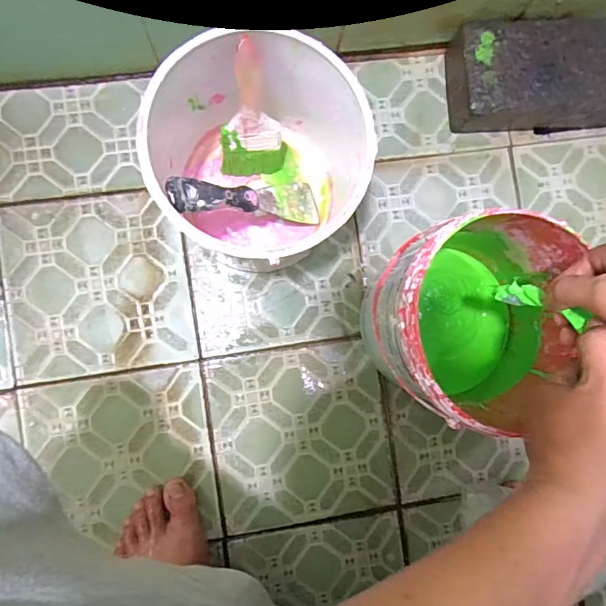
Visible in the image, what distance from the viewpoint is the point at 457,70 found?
1.824 feet

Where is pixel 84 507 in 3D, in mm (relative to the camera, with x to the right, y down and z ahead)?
(-243, 228, 529)

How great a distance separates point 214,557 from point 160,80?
49.1 cm

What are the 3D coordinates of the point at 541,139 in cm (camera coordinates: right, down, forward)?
(29.9, -20.6, 59.7)

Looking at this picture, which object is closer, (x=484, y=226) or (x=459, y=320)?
(x=484, y=226)

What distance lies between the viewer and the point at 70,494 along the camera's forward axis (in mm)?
532

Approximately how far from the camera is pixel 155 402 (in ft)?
1.77

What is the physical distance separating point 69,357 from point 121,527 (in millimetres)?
199

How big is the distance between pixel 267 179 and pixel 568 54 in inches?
14.58

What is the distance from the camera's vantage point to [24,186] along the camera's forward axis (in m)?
0.54

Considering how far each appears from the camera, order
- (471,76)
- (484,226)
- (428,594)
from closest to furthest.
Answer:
(428,594) → (484,226) → (471,76)

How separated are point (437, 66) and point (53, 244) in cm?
50.6

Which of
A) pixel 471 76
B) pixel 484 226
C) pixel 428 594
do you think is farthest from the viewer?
pixel 471 76

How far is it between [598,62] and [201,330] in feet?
1.80

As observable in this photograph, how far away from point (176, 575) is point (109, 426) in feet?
0.86

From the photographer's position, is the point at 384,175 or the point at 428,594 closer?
the point at 428,594

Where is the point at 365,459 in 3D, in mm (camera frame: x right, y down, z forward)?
(73, 184, 559)

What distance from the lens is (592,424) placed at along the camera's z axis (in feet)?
0.87

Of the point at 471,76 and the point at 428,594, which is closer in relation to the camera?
the point at 428,594

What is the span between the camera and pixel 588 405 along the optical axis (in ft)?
0.90

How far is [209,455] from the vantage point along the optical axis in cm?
54.3

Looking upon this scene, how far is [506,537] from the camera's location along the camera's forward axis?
241 mm

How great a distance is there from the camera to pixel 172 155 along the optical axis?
48.1 cm
